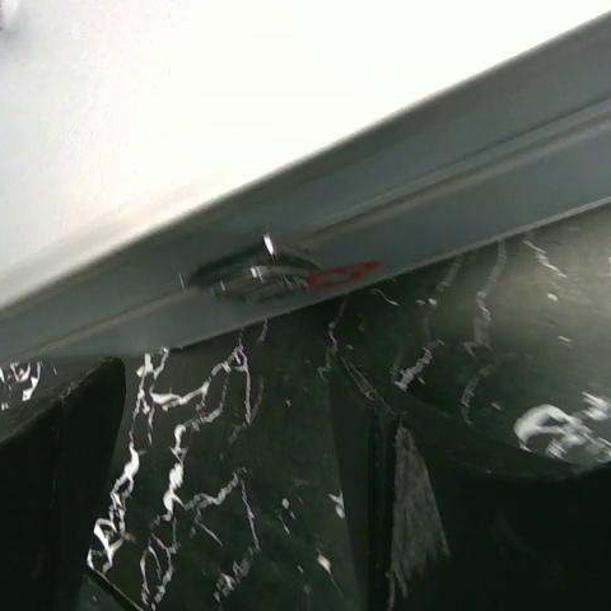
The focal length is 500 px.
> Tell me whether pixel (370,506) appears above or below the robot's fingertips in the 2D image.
Pixel (370,506) appears below the robot's fingertips in the 2D image.
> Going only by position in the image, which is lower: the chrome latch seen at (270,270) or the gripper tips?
The gripper tips are lower in the image.
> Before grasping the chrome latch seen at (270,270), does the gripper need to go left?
no
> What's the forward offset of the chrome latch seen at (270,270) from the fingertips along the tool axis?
Around 1 centimetre forward.
